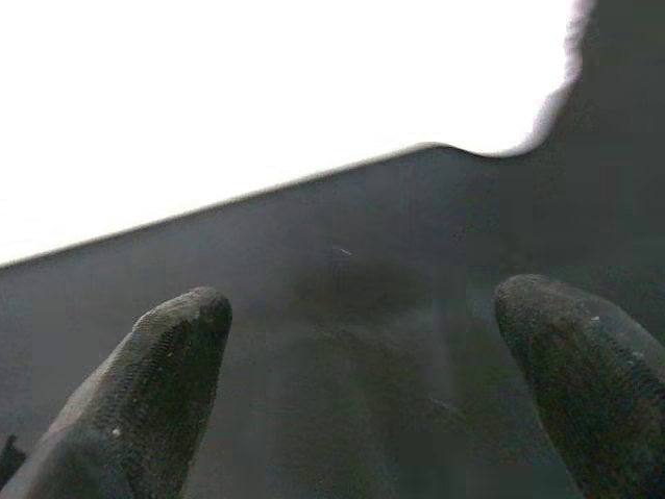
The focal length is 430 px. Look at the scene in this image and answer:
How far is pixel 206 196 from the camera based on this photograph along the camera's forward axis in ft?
0.626

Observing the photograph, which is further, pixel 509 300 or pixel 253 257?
pixel 253 257

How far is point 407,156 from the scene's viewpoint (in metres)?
0.186

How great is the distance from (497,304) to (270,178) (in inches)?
4.75

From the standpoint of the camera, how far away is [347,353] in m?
0.151

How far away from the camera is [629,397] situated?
61 mm

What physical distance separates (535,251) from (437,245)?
0.119 ft

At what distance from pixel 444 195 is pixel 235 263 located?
0.092 meters

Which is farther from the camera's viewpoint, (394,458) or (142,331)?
(394,458)

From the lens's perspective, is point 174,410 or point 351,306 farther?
point 351,306

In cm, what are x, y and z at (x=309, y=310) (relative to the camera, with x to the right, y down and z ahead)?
(-0.9, 2.3, 16.2)

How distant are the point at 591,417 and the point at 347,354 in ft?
0.301

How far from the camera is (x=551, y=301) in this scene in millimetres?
81

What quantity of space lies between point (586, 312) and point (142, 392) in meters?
0.074

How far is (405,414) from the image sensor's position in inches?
5.39

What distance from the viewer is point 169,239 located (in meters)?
0.187

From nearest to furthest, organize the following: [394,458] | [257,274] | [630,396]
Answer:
[630,396], [394,458], [257,274]

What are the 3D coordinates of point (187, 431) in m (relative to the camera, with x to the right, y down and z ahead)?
(-0.024, 0.031, 0.071)

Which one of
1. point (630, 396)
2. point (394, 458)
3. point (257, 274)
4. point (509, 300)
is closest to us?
point (630, 396)

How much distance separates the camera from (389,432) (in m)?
0.133

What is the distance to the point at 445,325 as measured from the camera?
15.2cm

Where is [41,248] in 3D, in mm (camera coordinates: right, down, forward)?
(-137, 0, 199)
